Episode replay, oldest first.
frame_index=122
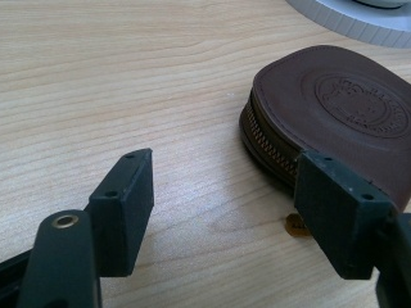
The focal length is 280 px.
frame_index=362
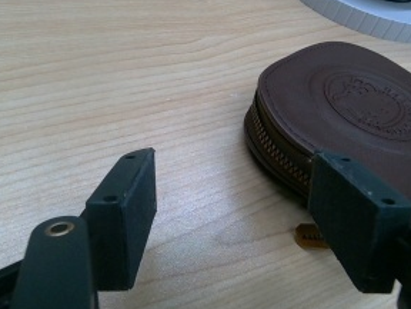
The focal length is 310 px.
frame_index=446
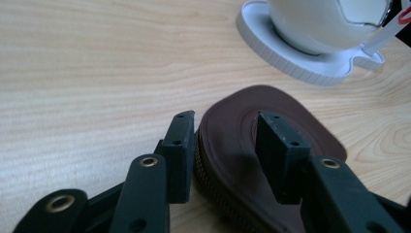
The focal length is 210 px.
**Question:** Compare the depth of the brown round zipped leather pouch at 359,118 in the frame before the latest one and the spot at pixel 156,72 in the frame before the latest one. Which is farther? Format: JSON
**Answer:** {"answer": "spot at pixel 156,72 in the frame before the latest one"}

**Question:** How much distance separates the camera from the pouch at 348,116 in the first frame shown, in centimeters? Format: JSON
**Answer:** {"answer_cm": 13.1}

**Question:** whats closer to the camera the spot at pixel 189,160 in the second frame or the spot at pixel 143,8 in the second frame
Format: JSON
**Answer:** {"answer": "spot at pixel 189,160 in the second frame"}

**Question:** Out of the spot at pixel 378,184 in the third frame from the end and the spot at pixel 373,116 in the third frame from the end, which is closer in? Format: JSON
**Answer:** {"answer": "spot at pixel 378,184 in the third frame from the end"}

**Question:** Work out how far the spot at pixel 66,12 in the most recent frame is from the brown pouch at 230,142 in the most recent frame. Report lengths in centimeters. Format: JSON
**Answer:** {"answer_cm": 18.3}

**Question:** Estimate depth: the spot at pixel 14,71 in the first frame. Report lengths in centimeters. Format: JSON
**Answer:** {"answer_cm": 15.3}

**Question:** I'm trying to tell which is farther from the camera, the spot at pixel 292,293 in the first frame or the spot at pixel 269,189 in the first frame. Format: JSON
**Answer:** {"answer": "spot at pixel 269,189 in the first frame"}

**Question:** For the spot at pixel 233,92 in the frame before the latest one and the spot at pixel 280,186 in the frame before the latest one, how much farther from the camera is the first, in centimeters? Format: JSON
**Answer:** {"answer_cm": 3.4}

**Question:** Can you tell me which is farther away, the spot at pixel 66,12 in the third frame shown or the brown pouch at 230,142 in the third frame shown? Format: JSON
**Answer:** {"answer": "spot at pixel 66,12 in the third frame shown"}

